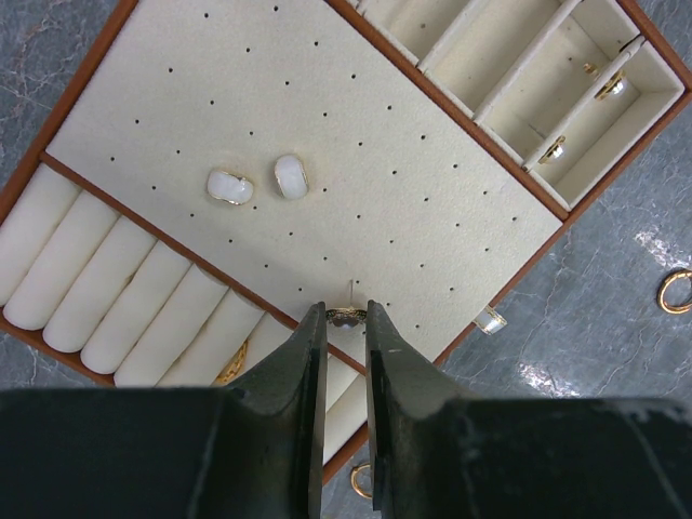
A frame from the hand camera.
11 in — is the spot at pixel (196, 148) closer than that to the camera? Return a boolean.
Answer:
true
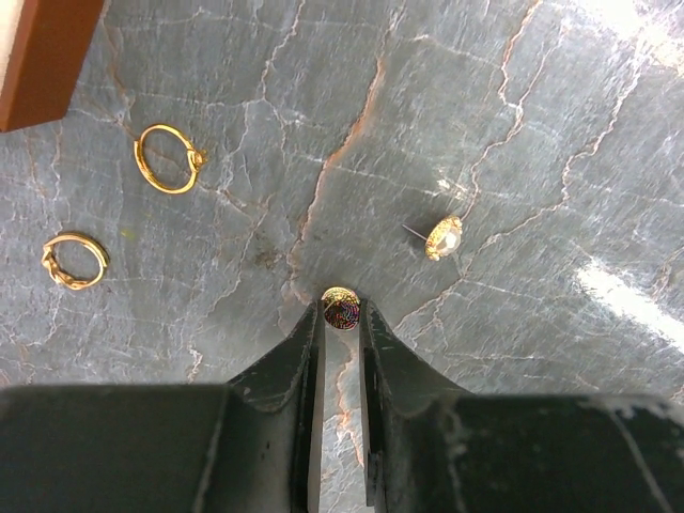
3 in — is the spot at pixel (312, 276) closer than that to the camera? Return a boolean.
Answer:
false
